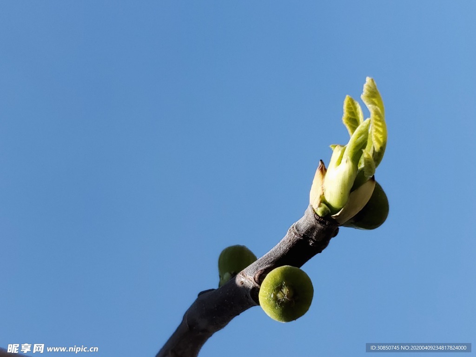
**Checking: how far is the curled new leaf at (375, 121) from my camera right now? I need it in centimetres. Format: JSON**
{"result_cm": 20.9}

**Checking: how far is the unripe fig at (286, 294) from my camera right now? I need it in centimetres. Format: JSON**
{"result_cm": 22.0}

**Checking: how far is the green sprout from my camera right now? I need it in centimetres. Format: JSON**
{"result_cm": 21.6}

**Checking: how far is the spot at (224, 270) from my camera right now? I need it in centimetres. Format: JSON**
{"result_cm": 27.4}

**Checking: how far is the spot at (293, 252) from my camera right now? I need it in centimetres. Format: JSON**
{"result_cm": 23.2}

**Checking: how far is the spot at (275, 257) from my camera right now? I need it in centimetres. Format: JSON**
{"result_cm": 23.4}

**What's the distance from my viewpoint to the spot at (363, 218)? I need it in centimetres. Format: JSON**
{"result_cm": 24.1}

